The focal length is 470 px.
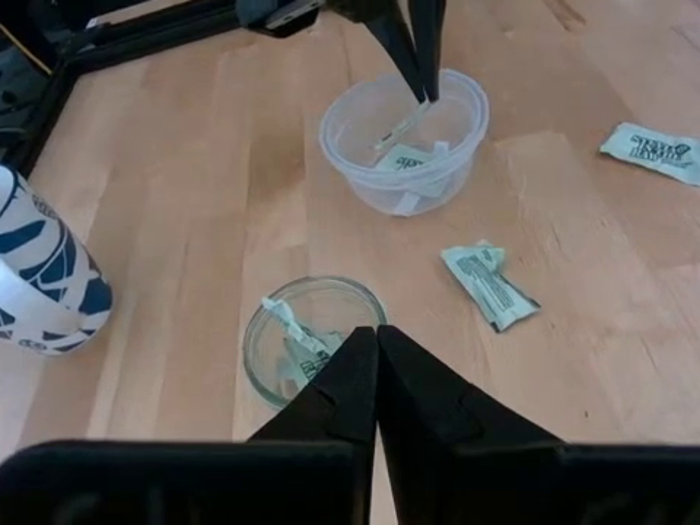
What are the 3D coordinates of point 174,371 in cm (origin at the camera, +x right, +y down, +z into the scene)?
(-10.6, 6.5, 28.0)

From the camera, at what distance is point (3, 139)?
0.466 m

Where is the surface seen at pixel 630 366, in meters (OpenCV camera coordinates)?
(0.133, 0.049, 0.226)

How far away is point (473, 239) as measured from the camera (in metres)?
0.291

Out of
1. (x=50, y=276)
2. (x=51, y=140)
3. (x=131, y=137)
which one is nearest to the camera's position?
(x=50, y=276)

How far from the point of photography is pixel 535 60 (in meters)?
0.386

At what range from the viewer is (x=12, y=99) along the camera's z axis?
251.4cm

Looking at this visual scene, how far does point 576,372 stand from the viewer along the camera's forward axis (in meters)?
0.229

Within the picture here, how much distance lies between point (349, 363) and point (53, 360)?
11.82 inches

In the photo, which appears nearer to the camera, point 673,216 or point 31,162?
point 673,216

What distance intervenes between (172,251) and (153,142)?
0.504ft

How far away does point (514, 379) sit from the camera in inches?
9.21

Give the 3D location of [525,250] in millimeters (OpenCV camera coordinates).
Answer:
(102, -7, 278)

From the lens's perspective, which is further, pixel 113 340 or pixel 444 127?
pixel 444 127

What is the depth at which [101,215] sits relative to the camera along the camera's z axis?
1.280ft

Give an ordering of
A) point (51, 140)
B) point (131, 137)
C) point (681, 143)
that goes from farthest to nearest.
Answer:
1. point (51, 140)
2. point (131, 137)
3. point (681, 143)

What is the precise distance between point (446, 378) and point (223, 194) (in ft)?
1.057

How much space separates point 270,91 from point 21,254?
277mm

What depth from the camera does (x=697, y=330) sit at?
0.753 ft

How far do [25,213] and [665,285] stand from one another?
342mm

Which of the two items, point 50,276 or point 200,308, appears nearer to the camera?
point 50,276

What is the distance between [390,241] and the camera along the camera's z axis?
305 mm

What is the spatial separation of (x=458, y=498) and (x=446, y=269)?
0.228 metres
